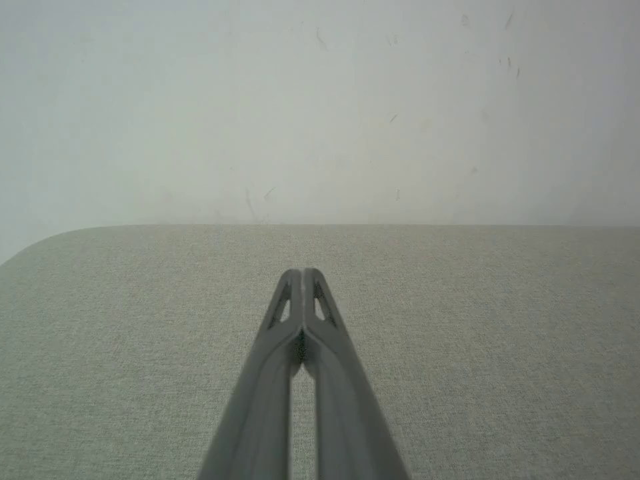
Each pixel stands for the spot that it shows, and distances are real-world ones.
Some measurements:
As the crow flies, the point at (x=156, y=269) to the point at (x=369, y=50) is 40.6 centimeters.
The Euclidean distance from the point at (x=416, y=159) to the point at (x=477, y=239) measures 19.5 centimeters.
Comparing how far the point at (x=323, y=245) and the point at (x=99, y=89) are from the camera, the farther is the point at (x=99, y=89).
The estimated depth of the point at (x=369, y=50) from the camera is 46.4 centimeters.
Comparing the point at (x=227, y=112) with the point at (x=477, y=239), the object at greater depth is the point at (x=227, y=112).
